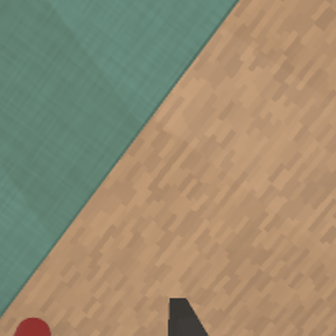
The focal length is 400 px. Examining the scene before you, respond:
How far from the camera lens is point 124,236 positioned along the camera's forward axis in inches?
38.63

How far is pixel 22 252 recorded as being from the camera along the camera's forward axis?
0.777 feet

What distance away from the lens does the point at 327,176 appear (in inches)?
41.48

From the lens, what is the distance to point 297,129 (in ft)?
3.390

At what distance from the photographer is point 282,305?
1059 millimetres

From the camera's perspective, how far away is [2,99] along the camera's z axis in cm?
23.0

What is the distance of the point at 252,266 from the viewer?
3.410 feet

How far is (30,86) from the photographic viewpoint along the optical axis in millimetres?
232

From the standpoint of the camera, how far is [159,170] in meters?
0.985
